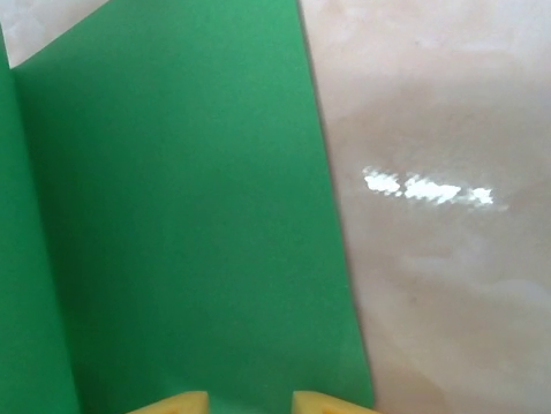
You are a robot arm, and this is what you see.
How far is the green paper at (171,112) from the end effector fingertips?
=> 6.8 cm
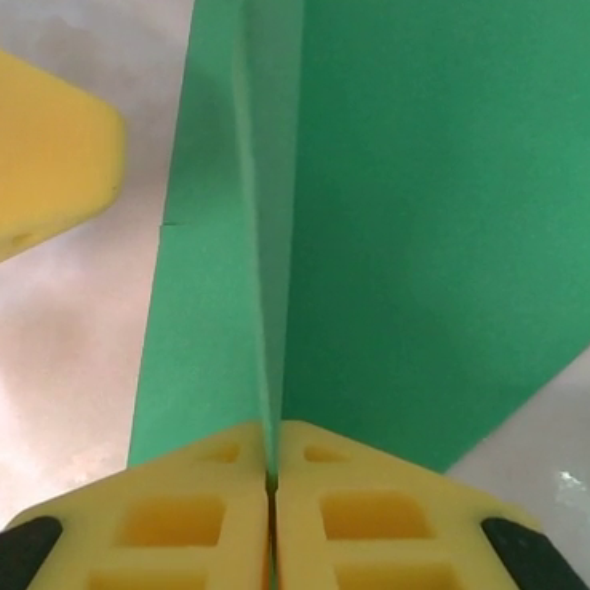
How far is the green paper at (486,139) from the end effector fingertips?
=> 6.9 cm
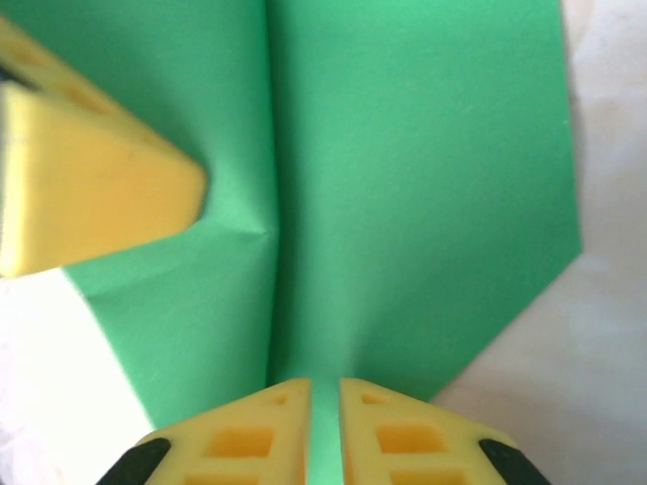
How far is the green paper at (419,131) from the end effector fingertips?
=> 6.3 cm
